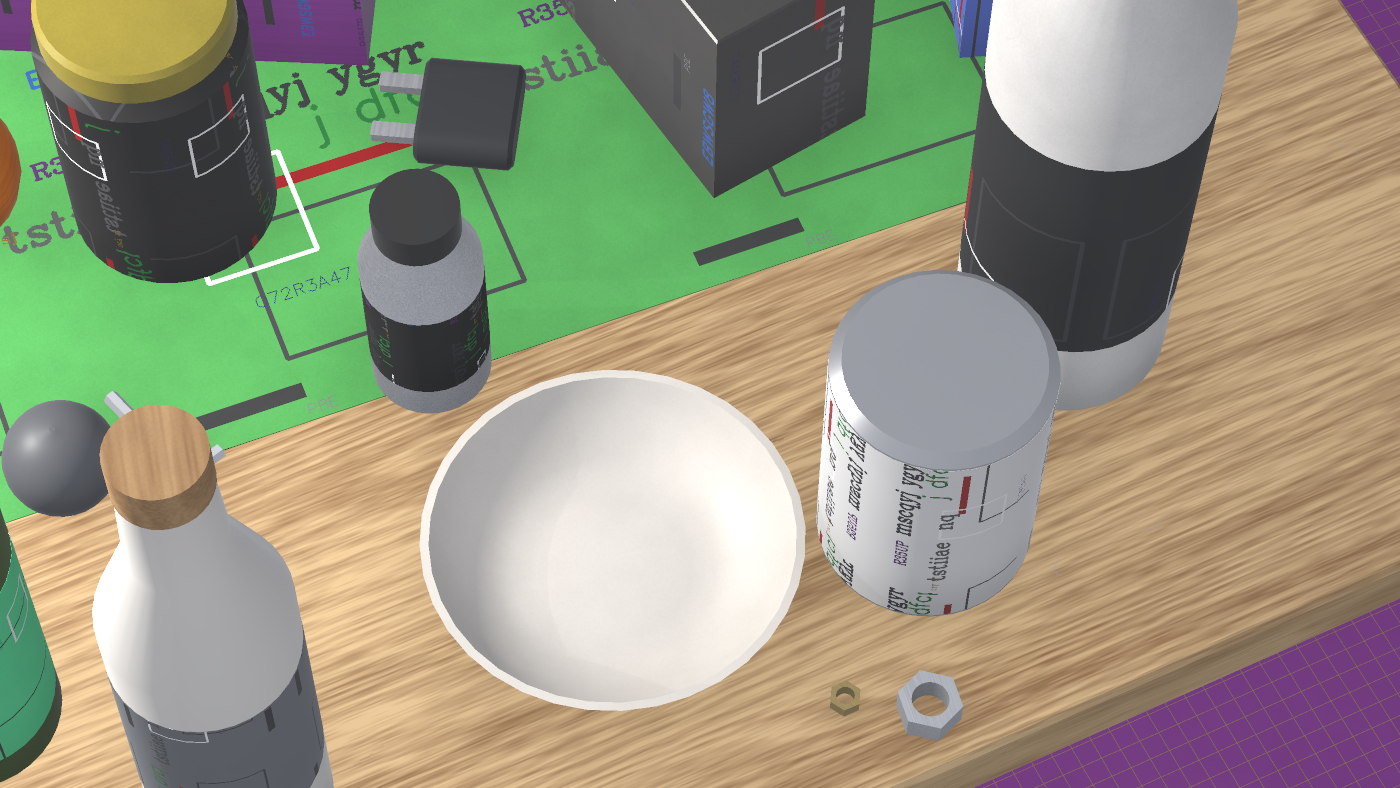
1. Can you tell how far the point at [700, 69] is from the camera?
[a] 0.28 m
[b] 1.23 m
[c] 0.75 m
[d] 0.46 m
[b] 1.23 m
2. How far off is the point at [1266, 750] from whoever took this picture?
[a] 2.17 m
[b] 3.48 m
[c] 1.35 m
[a] 2.17 m
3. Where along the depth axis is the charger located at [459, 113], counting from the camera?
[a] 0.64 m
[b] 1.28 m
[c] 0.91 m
[b] 1.28 m
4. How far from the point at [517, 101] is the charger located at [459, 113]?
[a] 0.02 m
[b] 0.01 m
[a] 0.02 m
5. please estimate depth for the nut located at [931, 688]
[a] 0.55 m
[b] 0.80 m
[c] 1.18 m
[c] 1.18 m
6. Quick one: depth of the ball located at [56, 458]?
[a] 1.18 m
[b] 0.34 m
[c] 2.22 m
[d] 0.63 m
[a] 1.18 m
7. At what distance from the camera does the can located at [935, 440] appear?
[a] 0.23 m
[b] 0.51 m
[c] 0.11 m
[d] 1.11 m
[d] 1.11 m
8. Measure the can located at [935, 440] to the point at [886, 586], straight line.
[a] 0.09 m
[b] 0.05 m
[a] 0.09 m
